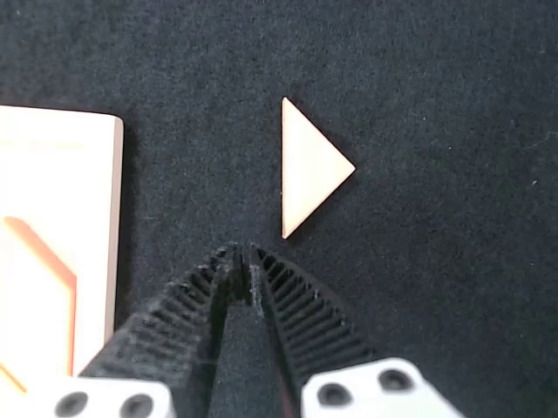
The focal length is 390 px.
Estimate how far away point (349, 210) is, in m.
0.148
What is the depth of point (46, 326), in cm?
14.5
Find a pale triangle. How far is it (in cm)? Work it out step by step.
Pixel: (309, 165)
Edges: (282, 168), (355, 168)
Apparent size = 355 − 282 = 73 px
Physical size ≈ 2.6 cm
Depth = focal length × physical size / apparent size = 390 × 2.6 / 73 = 13.9 cm
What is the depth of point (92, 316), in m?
0.145
